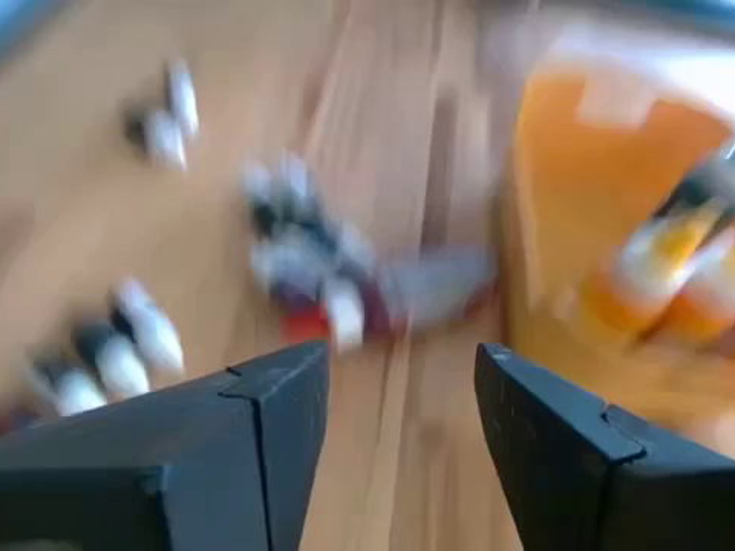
The surface at (264, 75) is how far from the camera? Reply in plain English. -> The camera sees the surface at (264, 75) at a depth of 387 mm.
Report the depth value at the surface at (365, 510). Reply in plain English. -> The surface at (365, 510) sits 224 mm from the camera.
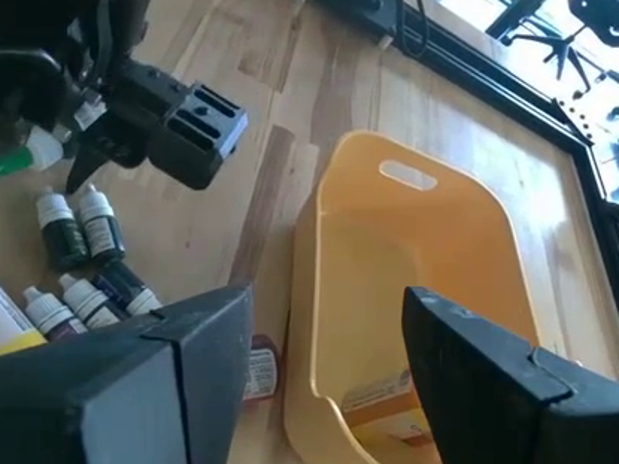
The surface at (214, 221) is how far from the camera? Reply in plain English. -> The camera sees the surface at (214, 221) at a depth of 320 mm.
Report the depth value at the surface at (524, 406). Reply in plain English. -> The surface at (524, 406) sits 63 mm from the camera.
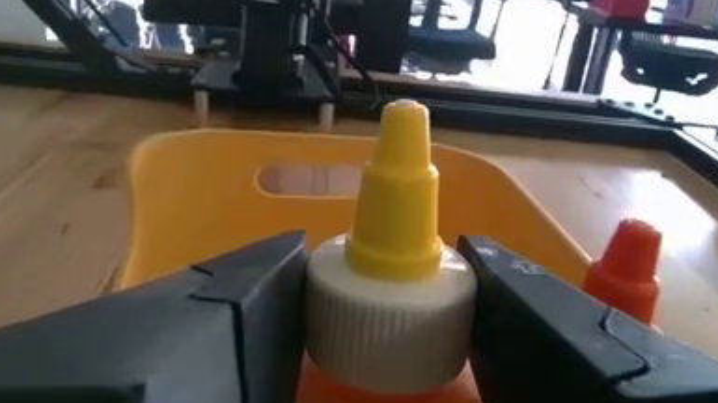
The surface at (478, 295) is how far from the camera? Reply in plain English. -> The camera sees the surface at (478, 295) at a depth of 93 mm.
Report the depth value at the surface at (605, 51). Reply in plain English. -> The surface at (605, 51) sits 2918 mm from the camera.
